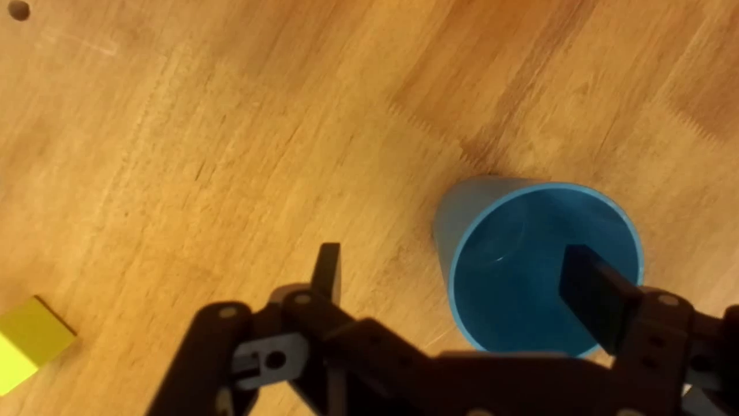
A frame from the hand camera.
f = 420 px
> Give me the depth of the spot at [487, 119].
About 23.1 centimeters from the camera.
> distance camera the spot at [497, 264]
24.8 centimeters from the camera.
> Next, the distance between the spot at [402, 145] and the spot at [497, 264].
Close to 9.0 centimeters.
> what depth is the spot at [78, 375] at
About 25.7 centimeters from the camera.
> distance camera the spot at [402, 145]
Looks like 23.3 centimeters.
> What is the depth value of the spot at [631, 265]?
The spot at [631, 265] sits about 16.6 centimeters away.
> i need the depth for the spot at [86, 355]
Depth: 25.4 centimeters.
